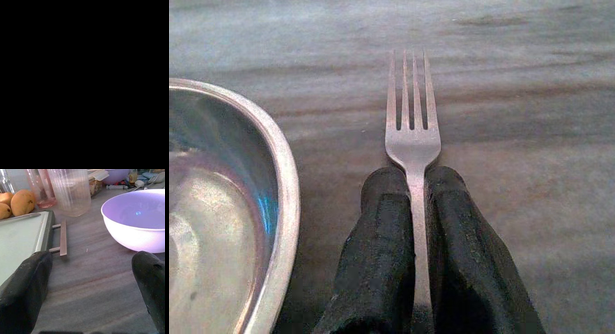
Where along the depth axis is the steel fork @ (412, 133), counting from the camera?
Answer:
That's 12.2cm.
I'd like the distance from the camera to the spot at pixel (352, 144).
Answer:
Roughly 11.9cm from the viewpoint.
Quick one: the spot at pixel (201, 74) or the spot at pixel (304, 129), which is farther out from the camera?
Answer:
The spot at pixel (201, 74) is the more distant one.
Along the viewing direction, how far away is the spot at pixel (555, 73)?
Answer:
Approximately 14.3cm.
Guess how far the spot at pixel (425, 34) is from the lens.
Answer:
Estimated at 17.3cm.
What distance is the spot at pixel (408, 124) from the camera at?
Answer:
Looks like 12.6cm.
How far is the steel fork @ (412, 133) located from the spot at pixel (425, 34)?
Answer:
The distance is about 8.4cm.
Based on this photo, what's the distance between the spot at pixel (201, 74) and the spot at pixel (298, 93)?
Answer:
Around 6.3cm.
